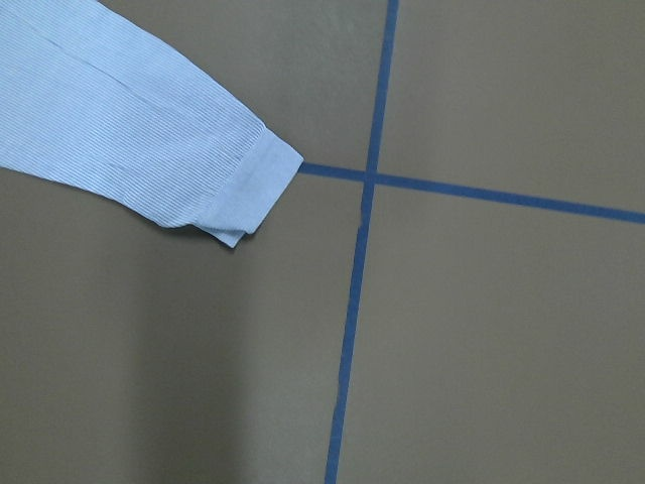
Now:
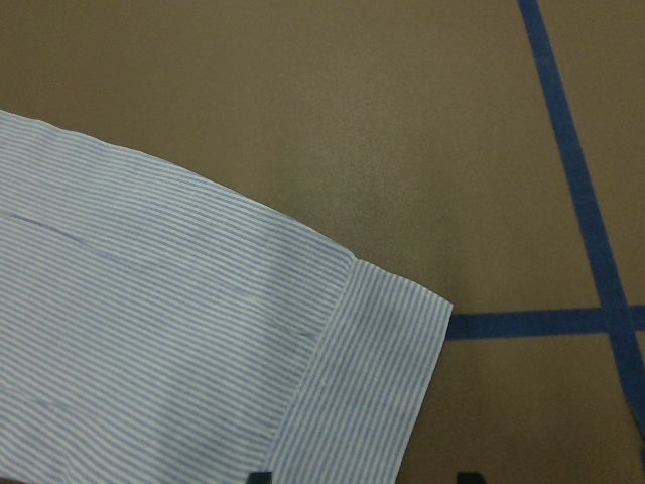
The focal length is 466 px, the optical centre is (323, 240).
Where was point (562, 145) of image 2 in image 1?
[378, 90]
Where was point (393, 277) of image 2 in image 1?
[280, 140]
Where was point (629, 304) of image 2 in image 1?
[377, 172]
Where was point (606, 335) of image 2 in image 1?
[362, 183]
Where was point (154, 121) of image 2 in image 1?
[169, 20]
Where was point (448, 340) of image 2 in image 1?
[298, 172]
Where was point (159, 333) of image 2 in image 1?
[168, 143]
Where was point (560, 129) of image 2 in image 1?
[381, 81]
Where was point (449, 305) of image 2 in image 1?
[301, 158]
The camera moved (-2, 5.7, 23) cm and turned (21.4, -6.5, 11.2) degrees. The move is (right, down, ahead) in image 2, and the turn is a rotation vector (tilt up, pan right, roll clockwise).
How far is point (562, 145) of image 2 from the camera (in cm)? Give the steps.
Same point in image 1: (378, 90)
Lens distortion: small
Corrected for the turn = (378, 90) rotated by (-21.4, 6.5, -11.2) degrees = (416, 255)
Disparity in x = 416 - 562 = -146 px
Pixels from centre = 416 - 323 = 93 px
Depth = (focal length * move right - pixels from centre * move ahead) / disparity = (466 * (-2) - 93 * 23) / (-146) = (-932 - 2139) / (-146) = -3071 / (-146) = 21.0 cm
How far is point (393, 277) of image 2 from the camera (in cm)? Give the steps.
Same point in image 1: (280, 140)
Lens distortion: small
Corrected for the turn = (280, 140) rotated by (-21.4, 6.5, -11.2) degrees = (332, 320)
Disparity in x = 332 - 393 = -61 px
Pixels from centre = 332 - 323 = 9 px
Depth = (focal length * move right - pixels from centre * move ahead) / disparity = (466 * (-2) - 9 * 23) / (-61) = (-932 - 207) / (-61) = -1139 / (-61) = 18.7 cm
